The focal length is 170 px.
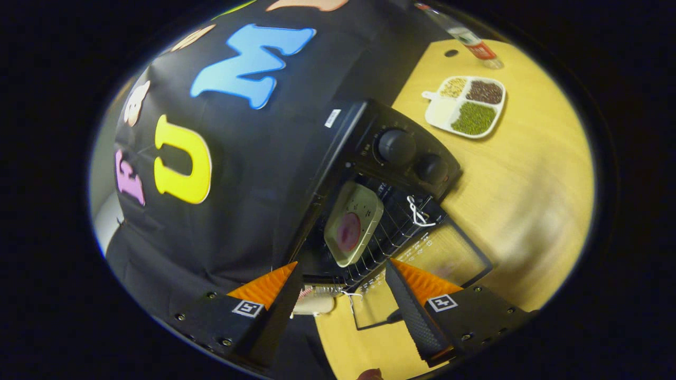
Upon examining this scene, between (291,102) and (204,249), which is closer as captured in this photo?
(291,102)

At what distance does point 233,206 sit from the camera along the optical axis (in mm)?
487

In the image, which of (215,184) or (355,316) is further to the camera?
(215,184)

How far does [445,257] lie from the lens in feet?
0.627

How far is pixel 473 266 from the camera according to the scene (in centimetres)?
14.6

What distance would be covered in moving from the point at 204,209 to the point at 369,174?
23.91 inches

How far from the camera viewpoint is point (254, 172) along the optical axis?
17.59 inches

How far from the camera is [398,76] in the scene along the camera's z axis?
0.344m

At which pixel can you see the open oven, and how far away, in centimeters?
(390, 174), 17.3 centimeters

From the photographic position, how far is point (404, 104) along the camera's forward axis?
1.219 ft

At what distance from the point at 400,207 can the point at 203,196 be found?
0.591 meters

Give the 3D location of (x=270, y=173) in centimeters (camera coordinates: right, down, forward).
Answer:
(-20.4, -6.8, 46.2)

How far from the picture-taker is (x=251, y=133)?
0.379 meters

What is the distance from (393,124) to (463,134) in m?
0.160

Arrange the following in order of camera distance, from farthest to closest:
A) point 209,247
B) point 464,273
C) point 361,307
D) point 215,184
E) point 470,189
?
1. point 209,247
2. point 215,184
3. point 361,307
4. point 470,189
5. point 464,273

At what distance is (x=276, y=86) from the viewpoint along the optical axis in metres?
0.318

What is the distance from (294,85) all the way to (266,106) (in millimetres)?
96

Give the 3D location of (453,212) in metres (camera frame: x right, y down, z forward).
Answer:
(0.168, 0.030, 0.206)
